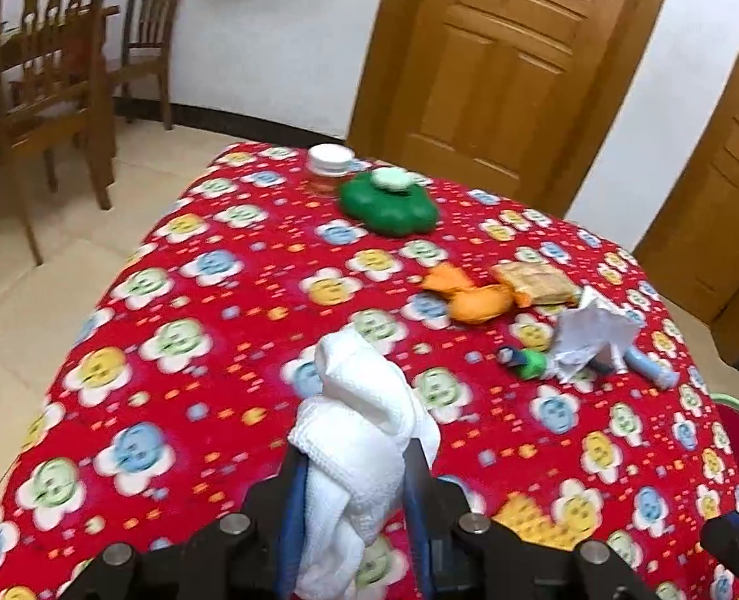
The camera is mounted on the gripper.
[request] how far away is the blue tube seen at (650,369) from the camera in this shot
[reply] 0.283 m
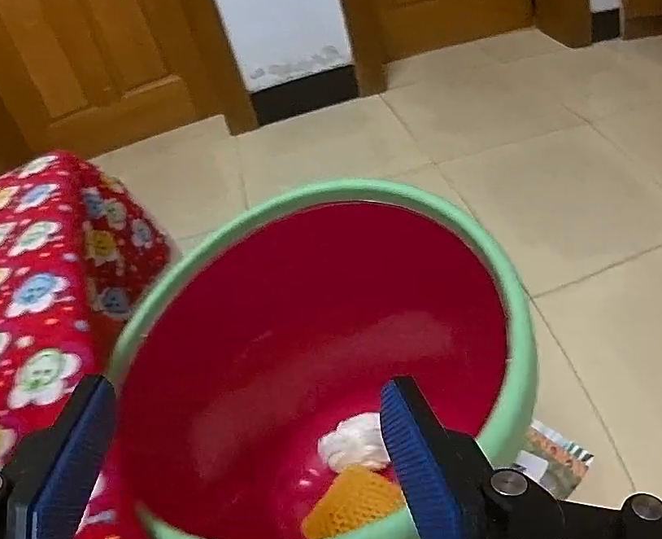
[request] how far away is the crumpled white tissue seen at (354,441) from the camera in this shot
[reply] 0.426 m
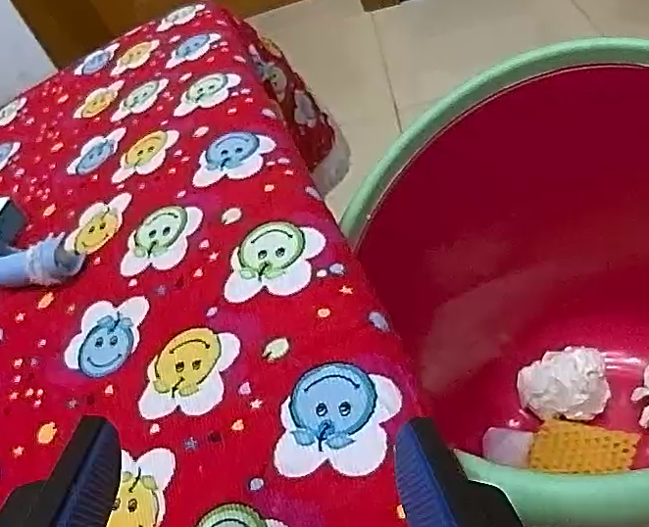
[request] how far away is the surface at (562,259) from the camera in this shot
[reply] 0.385 m
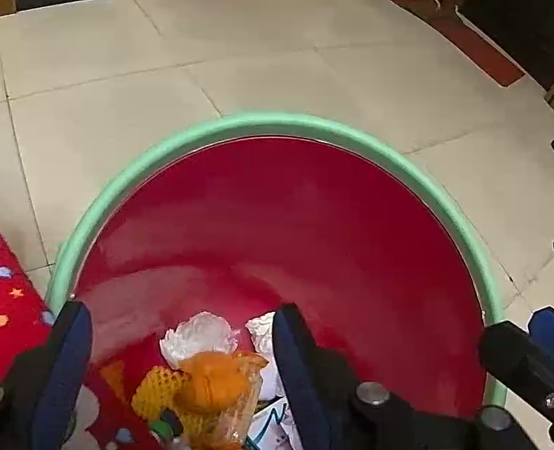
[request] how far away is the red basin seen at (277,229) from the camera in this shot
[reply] 0.323 m
